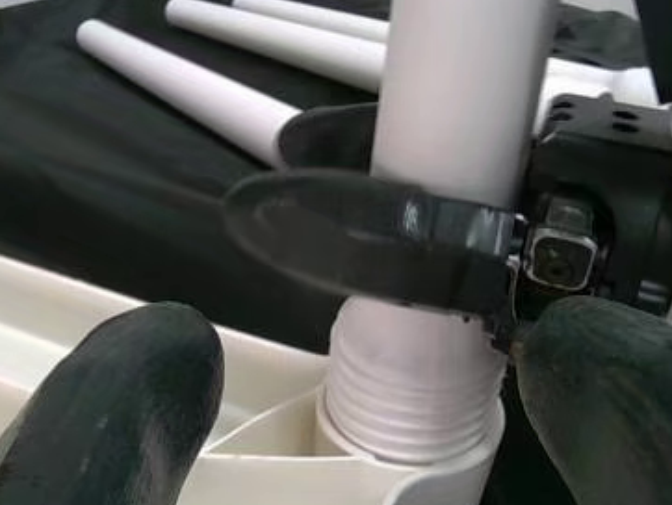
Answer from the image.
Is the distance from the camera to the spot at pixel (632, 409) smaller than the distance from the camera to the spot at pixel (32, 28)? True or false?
True.
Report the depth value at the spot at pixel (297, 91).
About 52.4 cm.
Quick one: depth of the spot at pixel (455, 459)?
About 19.9 cm.
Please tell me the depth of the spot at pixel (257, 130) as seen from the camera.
About 39.3 cm.
